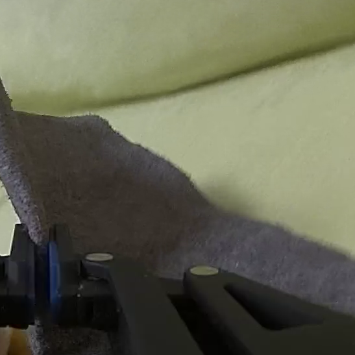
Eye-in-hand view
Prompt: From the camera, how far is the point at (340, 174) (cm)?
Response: Around 25.1 cm.

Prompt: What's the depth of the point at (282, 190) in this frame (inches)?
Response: Maybe 10.7 in.

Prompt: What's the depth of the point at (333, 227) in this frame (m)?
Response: 0.224 m.

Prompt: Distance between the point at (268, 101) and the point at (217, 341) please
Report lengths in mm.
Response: Roughly 308 mm.

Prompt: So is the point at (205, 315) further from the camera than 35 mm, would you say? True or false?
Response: true

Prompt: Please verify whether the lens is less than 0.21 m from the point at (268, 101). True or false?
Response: false

